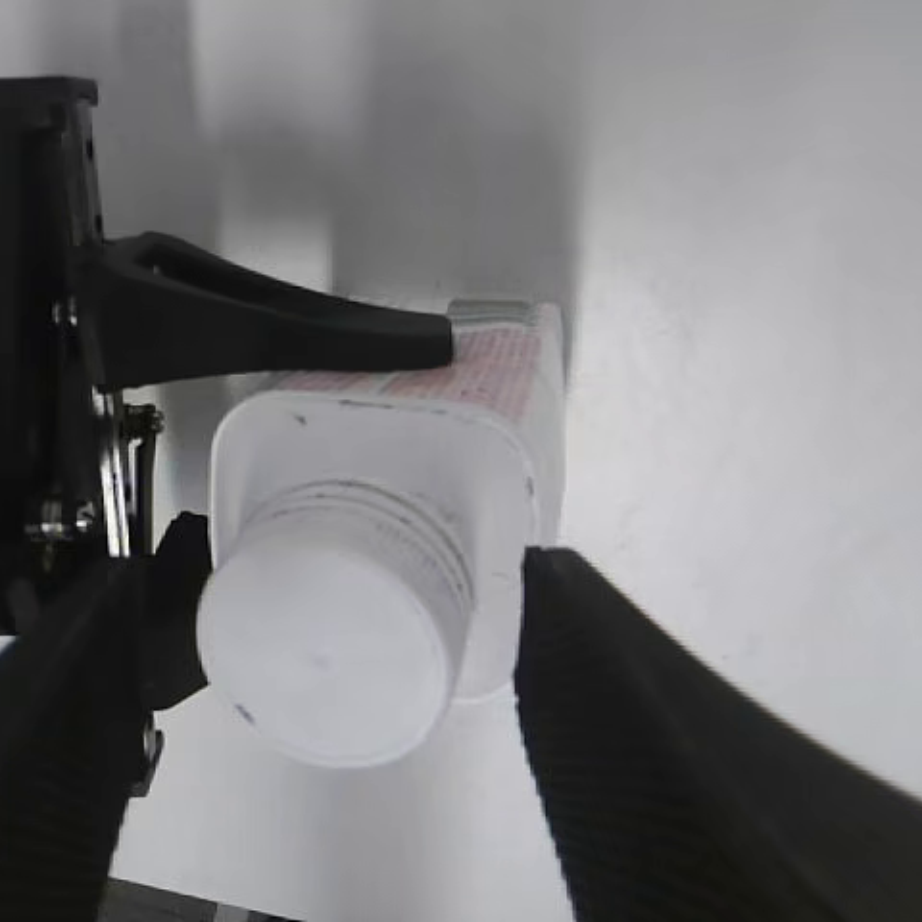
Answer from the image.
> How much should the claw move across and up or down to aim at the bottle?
right by 7 mm, then up by 4 mm
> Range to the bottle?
143 mm
